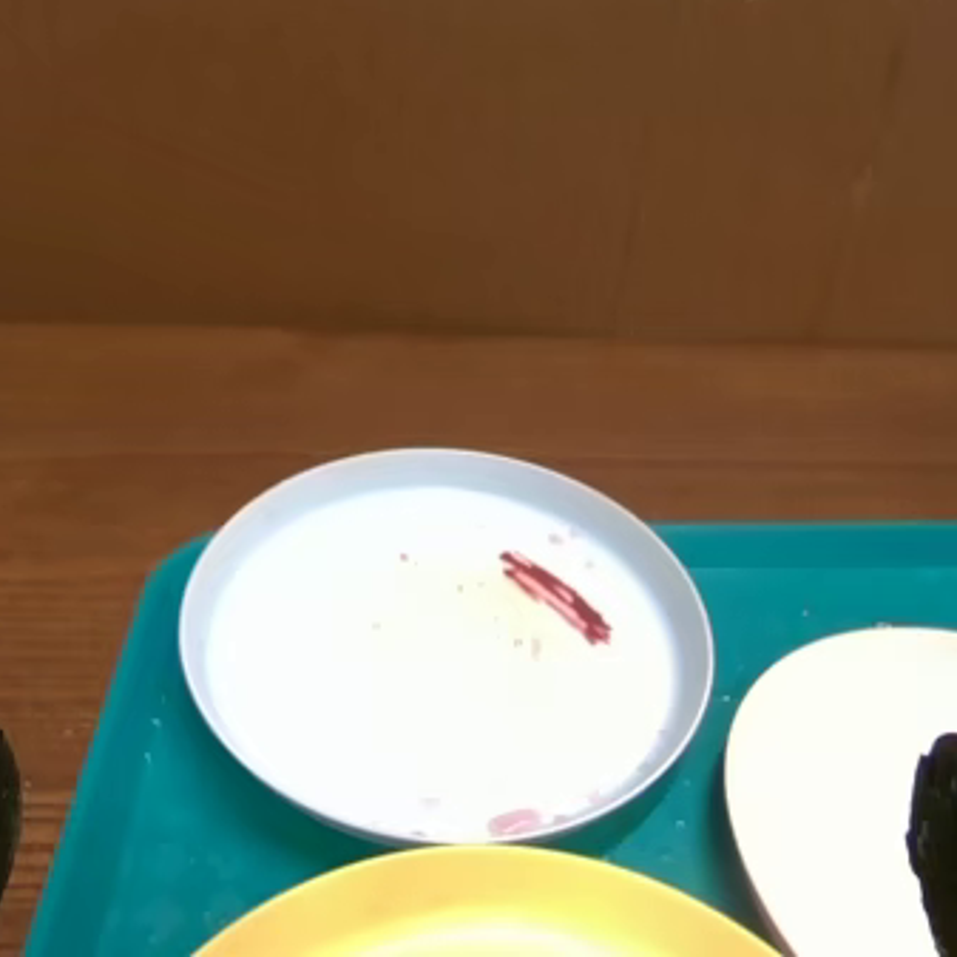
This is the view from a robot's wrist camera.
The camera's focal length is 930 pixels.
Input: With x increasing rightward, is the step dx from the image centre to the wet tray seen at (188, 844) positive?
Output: no
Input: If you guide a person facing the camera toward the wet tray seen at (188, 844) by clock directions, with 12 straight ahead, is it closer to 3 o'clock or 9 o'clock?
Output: 3 o'clock
